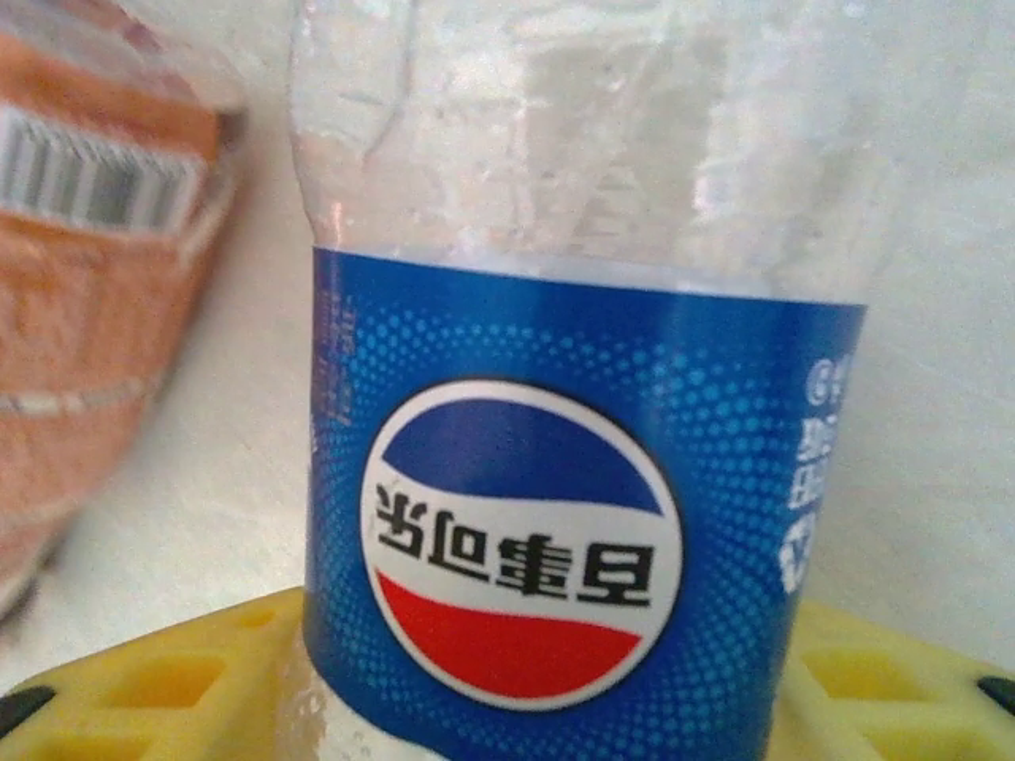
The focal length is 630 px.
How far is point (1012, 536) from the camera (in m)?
0.085
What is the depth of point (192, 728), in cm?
5.7
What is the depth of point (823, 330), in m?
0.054
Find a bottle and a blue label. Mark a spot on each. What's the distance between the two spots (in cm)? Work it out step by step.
Bottle: at (671, 387), depth: about 5.2 cm
Blue label: at (568, 476), depth: about 5.4 cm
Difference in the image plane: about 1.1 cm
Depth difference = 5.4 - 5.2 = 0.2 cm
Distance = sqrt(difference in the image plane^2 + depth difference^2) = sqrt(1.1^2 + 0.2^2) = 1.1 cm
